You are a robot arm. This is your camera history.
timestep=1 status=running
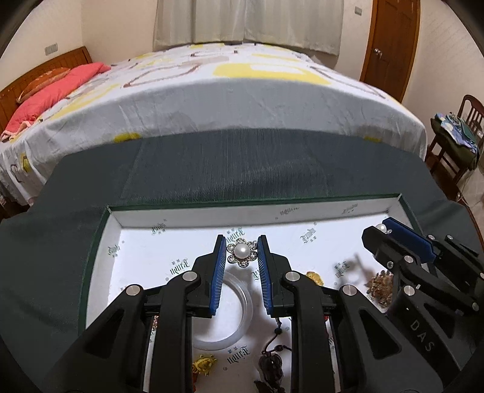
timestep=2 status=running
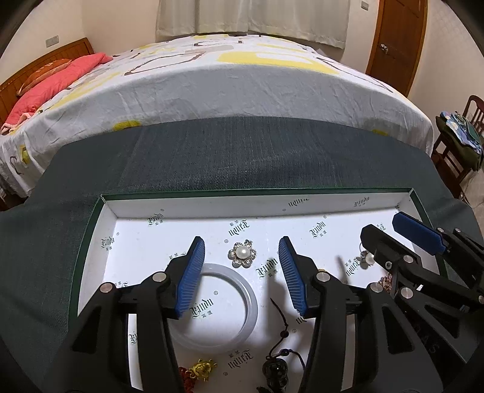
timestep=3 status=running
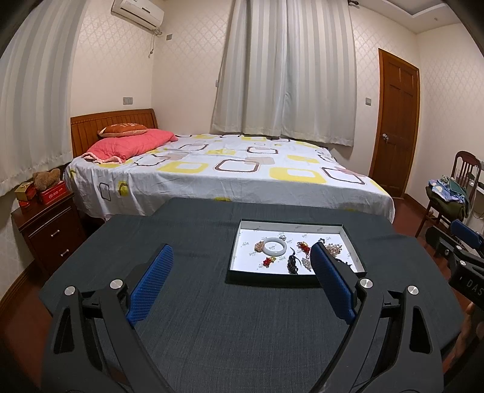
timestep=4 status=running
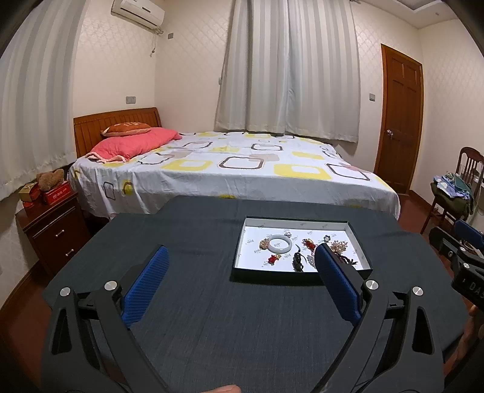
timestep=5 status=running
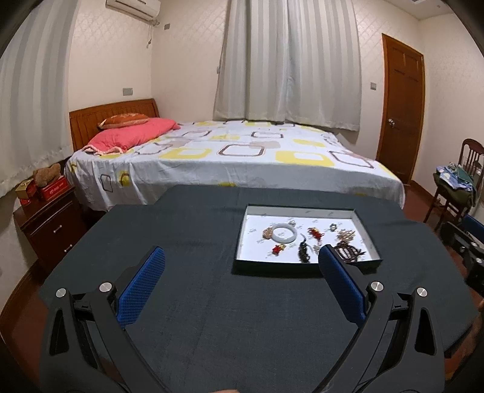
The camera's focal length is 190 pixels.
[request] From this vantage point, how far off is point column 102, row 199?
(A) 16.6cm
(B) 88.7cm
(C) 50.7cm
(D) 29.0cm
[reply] (B)
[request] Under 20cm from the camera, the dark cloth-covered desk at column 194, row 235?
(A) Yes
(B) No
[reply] (B)
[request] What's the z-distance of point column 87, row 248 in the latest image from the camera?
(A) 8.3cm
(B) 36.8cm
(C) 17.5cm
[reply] (B)
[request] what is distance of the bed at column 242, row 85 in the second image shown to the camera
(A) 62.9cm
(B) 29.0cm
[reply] (B)
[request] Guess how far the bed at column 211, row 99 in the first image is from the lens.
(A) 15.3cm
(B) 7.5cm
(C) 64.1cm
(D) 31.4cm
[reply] (D)
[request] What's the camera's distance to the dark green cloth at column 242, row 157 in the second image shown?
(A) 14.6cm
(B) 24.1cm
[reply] (B)
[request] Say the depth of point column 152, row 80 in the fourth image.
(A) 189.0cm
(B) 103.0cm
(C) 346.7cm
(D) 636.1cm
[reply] (A)
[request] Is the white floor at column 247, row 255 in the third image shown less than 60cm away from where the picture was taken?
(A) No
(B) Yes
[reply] (B)
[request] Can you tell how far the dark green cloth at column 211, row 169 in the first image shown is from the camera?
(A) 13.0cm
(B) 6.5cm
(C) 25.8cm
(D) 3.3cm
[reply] (C)
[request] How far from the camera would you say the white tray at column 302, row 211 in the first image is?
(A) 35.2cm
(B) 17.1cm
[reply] (B)
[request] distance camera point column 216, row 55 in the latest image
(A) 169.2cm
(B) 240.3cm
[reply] (A)
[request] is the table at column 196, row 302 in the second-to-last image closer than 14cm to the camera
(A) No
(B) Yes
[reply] (A)
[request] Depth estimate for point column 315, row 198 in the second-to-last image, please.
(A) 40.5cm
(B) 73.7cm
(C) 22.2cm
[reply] (B)
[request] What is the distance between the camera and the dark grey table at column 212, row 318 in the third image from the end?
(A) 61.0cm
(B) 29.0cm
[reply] (B)
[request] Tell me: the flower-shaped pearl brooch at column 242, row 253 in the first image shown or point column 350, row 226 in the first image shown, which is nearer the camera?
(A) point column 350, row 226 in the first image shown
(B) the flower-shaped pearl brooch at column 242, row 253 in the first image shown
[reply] (B)
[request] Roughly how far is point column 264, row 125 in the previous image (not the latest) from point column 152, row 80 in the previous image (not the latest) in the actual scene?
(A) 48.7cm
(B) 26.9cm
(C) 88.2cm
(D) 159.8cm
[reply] (D)
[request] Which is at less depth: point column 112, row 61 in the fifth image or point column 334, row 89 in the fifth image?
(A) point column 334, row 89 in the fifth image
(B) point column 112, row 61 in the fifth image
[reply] (B)
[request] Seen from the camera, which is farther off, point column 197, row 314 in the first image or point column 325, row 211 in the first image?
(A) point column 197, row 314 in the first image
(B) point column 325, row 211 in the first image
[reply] (B)
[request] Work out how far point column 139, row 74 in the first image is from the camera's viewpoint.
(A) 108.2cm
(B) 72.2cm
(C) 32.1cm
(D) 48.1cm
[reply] (D)
